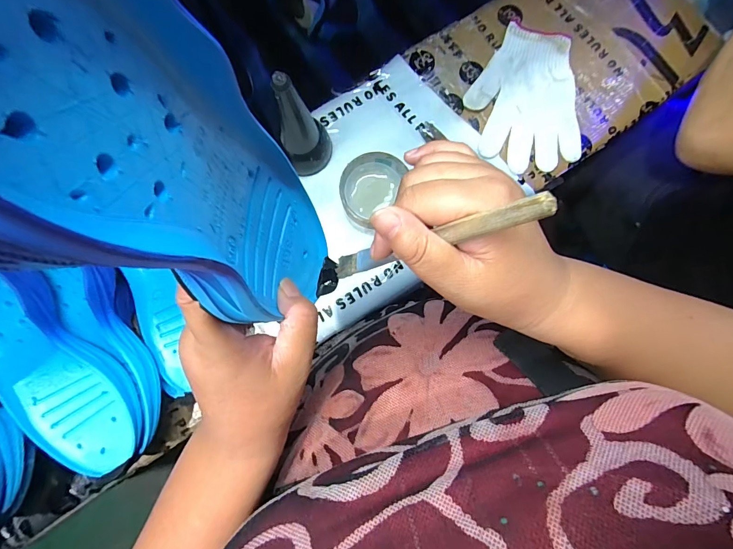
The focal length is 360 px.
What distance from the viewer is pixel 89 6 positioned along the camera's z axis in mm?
89

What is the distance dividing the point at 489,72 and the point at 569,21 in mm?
140

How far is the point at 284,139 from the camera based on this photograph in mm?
406

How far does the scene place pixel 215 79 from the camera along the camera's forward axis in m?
0.127

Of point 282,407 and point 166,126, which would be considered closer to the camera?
point 166,126

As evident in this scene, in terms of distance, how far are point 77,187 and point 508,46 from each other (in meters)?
0.536

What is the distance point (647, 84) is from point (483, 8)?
0.243 metres

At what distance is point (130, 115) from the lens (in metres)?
0.104

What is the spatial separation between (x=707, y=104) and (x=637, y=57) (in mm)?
169

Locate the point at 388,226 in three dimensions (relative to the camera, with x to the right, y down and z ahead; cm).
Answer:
(1.1, -2.3, 17.6)

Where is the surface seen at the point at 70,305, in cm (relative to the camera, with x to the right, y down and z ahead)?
(-30.1, 3.1, 38.7)

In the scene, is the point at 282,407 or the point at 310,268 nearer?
the point at 282,407

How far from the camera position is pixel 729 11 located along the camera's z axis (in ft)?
1.564

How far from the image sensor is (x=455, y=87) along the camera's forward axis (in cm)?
46.8

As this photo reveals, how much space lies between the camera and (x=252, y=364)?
0.209 meters

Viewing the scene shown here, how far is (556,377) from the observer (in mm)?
245

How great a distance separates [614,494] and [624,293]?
121 millimetres

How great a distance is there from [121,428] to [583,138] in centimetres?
62.9

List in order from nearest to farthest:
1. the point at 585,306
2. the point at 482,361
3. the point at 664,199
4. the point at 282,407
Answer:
the point at 585,306
the point at 282,407
the point at 482,361
the point at 664,199

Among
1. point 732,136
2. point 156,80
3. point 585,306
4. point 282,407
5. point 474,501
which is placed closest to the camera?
point 156,80

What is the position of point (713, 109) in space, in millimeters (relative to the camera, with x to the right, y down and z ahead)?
(349, -167, 348)

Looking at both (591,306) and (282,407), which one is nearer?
(591,306)

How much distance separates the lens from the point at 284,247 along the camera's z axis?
237 millimetres
